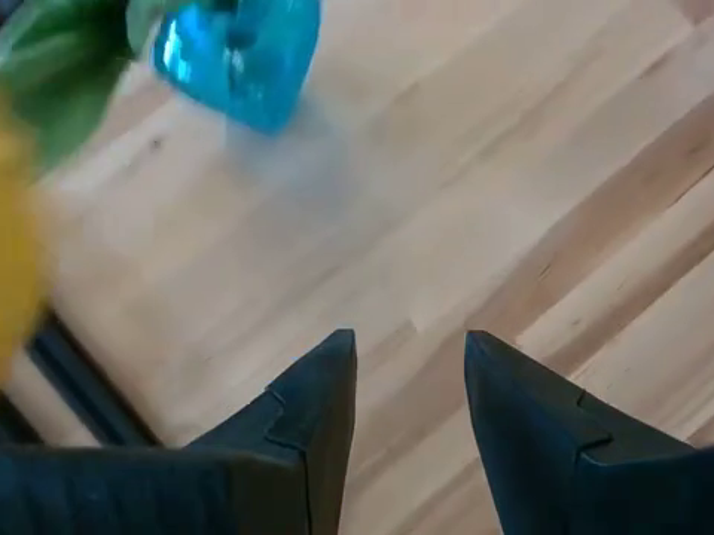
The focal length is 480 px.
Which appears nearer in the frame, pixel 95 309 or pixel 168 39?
pixel 168 39

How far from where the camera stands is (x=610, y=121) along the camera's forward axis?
1.098 feet

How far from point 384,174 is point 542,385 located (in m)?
0.262

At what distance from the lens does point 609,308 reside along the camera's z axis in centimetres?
32.8

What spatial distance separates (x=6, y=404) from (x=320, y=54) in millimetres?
295

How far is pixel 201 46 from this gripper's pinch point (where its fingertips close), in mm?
191

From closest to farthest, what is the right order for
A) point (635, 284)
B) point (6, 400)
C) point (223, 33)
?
point (223, 33), point (6, 400), point (635, 284)

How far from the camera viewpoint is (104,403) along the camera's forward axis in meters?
0.303

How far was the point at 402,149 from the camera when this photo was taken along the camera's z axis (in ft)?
1.074

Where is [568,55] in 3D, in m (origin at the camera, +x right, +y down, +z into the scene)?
(0.150, -0.150, 0.336)

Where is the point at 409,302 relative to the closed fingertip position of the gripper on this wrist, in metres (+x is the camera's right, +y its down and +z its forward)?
(0.022, 0.003, 0.213)

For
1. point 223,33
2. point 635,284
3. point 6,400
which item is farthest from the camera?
point 635,284

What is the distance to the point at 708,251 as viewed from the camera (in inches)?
13.11

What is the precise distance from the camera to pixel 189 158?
32.1 cm

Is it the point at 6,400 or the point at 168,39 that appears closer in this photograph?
the point at 168,39

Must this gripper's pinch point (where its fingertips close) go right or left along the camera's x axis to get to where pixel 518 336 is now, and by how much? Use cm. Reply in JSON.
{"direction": "right", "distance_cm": 9.6}

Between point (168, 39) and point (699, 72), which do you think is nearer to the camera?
point (168, 39)

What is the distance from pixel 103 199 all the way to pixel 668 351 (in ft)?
1.300

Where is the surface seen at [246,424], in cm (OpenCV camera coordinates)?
(-1.5, 2.1, 6.4)

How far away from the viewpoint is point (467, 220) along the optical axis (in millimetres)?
327

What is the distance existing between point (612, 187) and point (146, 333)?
33.0 cm

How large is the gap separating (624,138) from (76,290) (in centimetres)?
38.4

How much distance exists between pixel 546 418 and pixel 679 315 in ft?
1.086

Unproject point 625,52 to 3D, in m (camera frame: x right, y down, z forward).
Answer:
(0.192, -0.154, 0.338)

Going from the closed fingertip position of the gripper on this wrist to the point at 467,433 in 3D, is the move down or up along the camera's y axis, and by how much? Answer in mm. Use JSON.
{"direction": "down", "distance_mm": 91}

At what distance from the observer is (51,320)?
0.308 meters

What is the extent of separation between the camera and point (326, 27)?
32.9 cm
